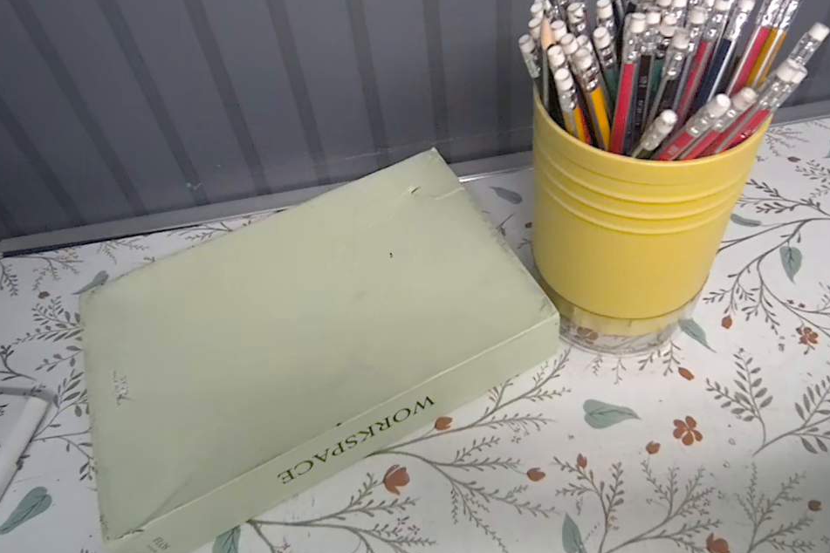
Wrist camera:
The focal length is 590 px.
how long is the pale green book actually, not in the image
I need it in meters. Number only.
0.269
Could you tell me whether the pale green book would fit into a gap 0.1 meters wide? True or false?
False
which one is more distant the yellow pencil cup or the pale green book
pale green book
